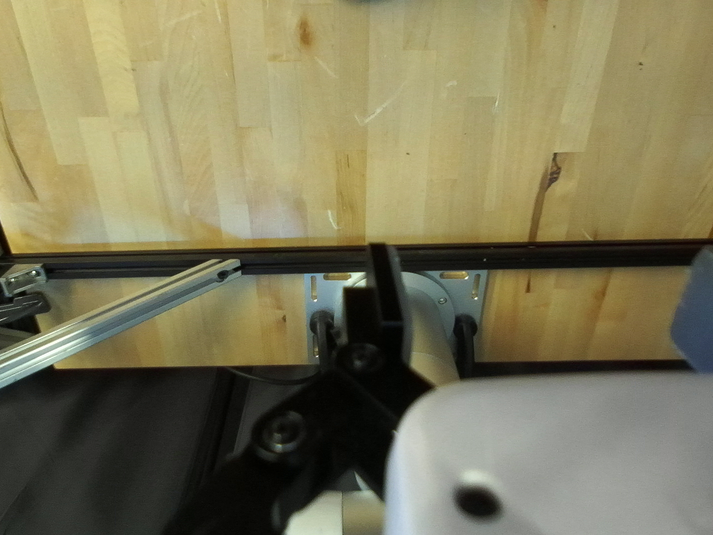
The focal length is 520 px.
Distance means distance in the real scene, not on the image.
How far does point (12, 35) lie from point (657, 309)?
25.74 inches

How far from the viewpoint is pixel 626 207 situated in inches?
19.57

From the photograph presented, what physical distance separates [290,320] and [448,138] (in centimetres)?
24.8

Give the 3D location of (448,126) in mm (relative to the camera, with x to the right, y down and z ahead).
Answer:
(79, -122, 451)

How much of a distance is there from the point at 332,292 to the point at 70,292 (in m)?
0.271

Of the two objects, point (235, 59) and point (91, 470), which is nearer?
point (235, 59)

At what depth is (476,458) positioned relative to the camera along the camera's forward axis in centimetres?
7.0

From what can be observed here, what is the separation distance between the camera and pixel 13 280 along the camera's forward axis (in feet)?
1.566

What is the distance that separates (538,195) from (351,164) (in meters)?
0.176

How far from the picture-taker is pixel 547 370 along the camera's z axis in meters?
0.602

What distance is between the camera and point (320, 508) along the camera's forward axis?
1.017 ft

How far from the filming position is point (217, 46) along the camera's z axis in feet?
1.344

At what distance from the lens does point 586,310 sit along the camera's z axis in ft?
1.840

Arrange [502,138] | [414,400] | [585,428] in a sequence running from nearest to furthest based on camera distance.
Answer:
[585,428] < [414,400] < [502,138]

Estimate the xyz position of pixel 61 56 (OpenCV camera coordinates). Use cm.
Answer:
(-24.0, -17.2, 40.9)

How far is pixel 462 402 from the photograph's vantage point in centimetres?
7.8

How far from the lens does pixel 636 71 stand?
432 millimetres

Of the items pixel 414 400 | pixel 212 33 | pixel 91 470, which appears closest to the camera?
pixel 414 400

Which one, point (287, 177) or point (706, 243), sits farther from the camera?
point (706, 243)

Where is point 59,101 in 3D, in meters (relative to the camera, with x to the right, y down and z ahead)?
(-0.253, -0.141, 0.428)

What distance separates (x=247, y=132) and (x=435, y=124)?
16.3 cm

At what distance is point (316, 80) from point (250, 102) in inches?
2.34
